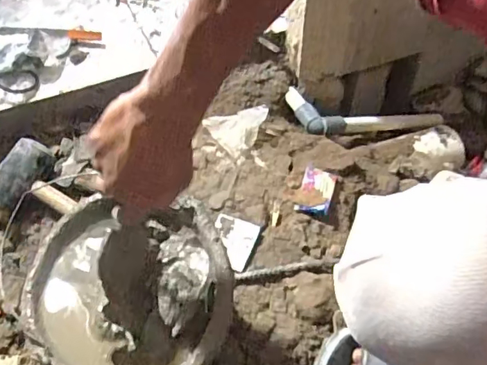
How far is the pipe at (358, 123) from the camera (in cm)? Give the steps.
Edges: (284, 95), (440, 125)
Real size: about 29.9 cm
Apparent size = sqrt((440 - 284)^2 + (125 - 95)^2) = 159 px
Focal length: about 510 px
Depth = focal length * real size / apparent size = 510 * 29.9 / 159 = 95.9 cm
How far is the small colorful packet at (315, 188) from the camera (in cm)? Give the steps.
Edges: (322, 170), (308, 214)
Real size: about 6.8 cm
Apparent size = sqrt((322 - 308)^2 + (214 - 170)^2) = 46 px
Depth = focal length * real size / apparent size = 510 * 6.8 / 46 = 75.4 cm
